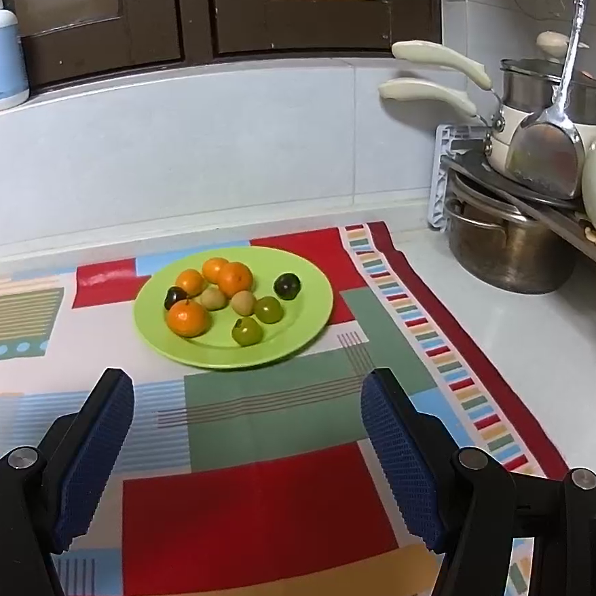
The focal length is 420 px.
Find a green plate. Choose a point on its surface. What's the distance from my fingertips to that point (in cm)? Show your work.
Where the fingertips would meet: at (250, 376), depth: about 12.9 cm
Green plate: at (212, 350), depth: about 39.8 cm
Ahead = object depth - fingertip depth = 39.8 - 12.9 = 26.9 cm
Right of the fingertips: about -3.4 cm
Down from the fingertips: about 5.0 cm
Straight-line distance = sqrt(ahead^2 + right^2 + down^2) = sqrt(26.9^2 + (-3.4)^2 + 5.0^2) = 27.6 cm
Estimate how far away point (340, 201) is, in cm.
58.4
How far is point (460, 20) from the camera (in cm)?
48.1
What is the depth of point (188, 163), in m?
0.524
